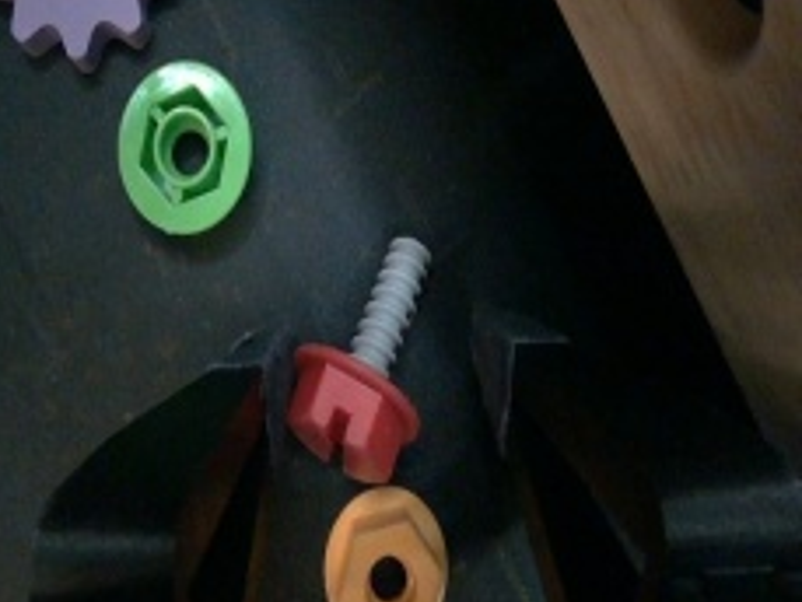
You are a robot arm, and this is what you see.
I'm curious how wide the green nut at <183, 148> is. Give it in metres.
0.031 metres wide.

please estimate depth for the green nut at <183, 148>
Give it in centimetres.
The depth is 13.9 centimetres.

